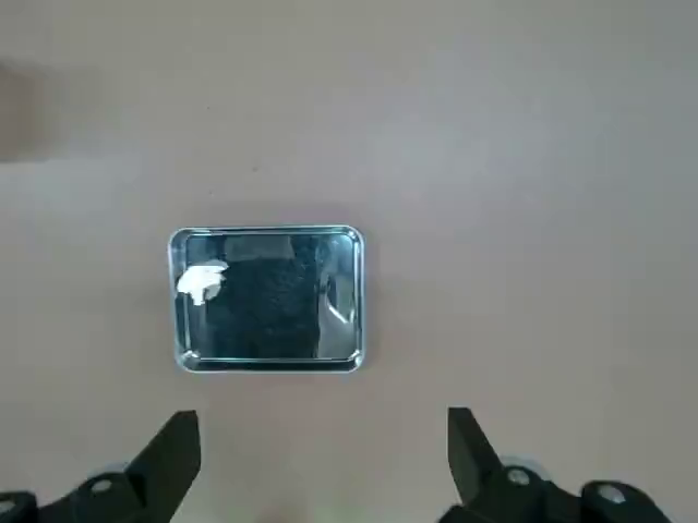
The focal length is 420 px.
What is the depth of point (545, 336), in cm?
58.2
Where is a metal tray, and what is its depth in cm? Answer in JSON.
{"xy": [267, 299], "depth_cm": 58.9}
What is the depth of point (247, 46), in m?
0.552
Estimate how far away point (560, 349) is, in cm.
58.4
